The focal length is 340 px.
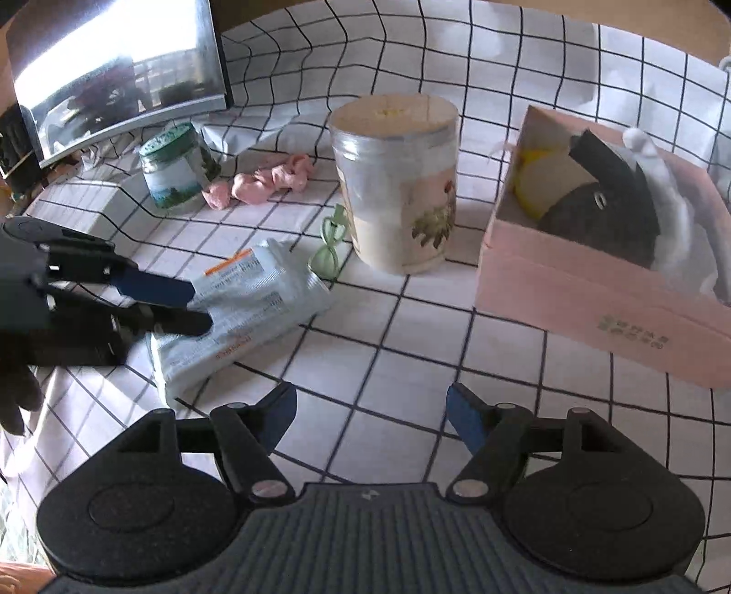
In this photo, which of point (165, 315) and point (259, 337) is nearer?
point (165, 315)

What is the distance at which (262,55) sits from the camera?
33.2 centimetres

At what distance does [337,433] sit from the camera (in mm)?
172

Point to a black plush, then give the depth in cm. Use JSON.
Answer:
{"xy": [603, 206], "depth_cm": 15.0}

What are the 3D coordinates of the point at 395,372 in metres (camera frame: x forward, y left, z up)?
(0.189, -0.015, -0.035)

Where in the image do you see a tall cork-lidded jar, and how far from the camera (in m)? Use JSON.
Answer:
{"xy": [398, 183], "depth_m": 0.173}

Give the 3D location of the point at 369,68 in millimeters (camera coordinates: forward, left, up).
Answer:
(295, 0, 253)

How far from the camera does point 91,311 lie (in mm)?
116

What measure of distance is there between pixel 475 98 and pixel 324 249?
225 millimetres

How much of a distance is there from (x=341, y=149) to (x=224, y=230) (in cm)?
16.9

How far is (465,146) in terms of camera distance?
1.005 feet

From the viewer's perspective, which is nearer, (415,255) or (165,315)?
(165,315)

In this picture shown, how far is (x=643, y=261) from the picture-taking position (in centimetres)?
14.6

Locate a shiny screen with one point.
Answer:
(114,69)

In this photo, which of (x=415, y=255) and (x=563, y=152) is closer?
(x=415, y=255)

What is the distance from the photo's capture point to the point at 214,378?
20.0 cm

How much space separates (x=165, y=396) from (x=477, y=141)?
13.66 inches

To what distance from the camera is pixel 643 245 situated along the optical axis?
14.6 cm

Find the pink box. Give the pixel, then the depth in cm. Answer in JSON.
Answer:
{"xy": [594, 297], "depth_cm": 15.3}

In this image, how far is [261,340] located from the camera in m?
0.21

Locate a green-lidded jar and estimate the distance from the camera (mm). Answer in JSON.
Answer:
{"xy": [176, 169], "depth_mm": 282}

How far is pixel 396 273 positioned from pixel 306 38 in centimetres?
31.0

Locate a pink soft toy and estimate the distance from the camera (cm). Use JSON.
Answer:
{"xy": [270, 181], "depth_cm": 28.6}
